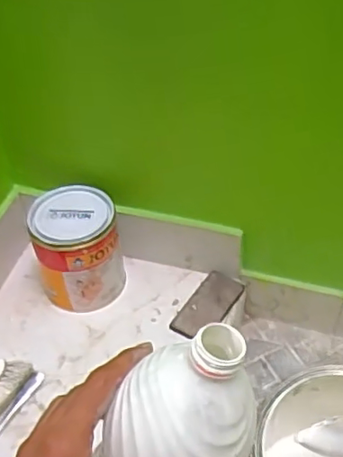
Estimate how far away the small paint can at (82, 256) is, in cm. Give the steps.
Edges: (76, 185), (76, 312)
Physical size parallel to the image plane: about 17.2 cm
Size in pixels = 312 - 185 = 127 px
Focal length: about 570 px
Distance = focal length * physical size / size in pixels = 570 * 17.2 / 127 = 77.2 cm
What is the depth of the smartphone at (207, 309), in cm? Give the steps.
Edges: (231, 277), (183, 336)
Physical size parallel to the image plane: about 10.4 cm
Size in pixels = sqrt((231 - 183)^2 + (336 - 277)^2) = 76 px
Distance = focal length * physical size / size in pixels = 570 * 10.4 / 76 = 78.0 cm
